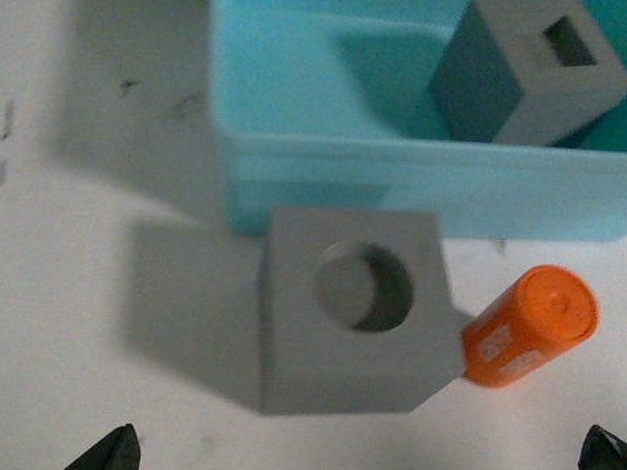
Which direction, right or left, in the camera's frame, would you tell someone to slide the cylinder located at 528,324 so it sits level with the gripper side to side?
left
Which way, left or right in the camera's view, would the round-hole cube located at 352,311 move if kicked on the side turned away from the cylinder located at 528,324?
right
